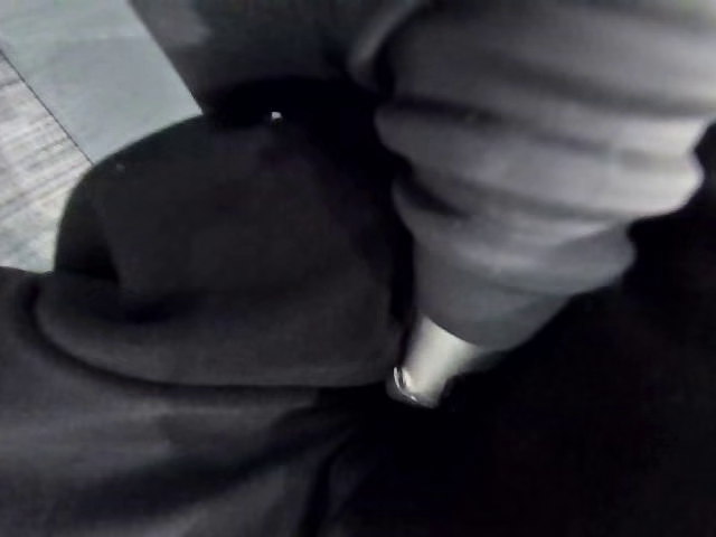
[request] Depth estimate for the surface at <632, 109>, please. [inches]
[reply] 2.9 in
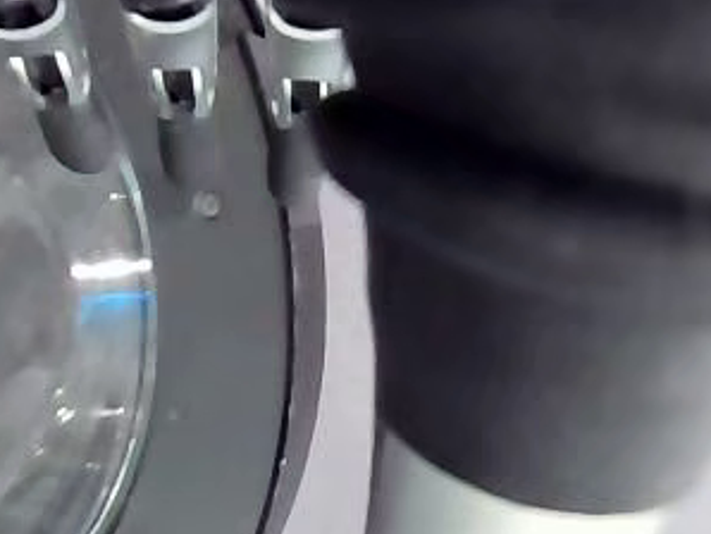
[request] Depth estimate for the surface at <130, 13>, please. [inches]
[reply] 5.6 in
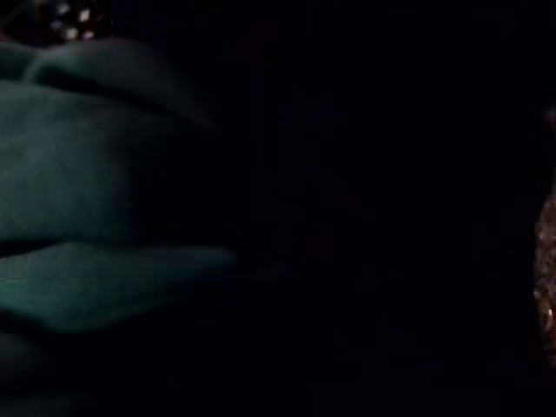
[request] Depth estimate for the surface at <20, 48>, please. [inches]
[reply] 2.4 in
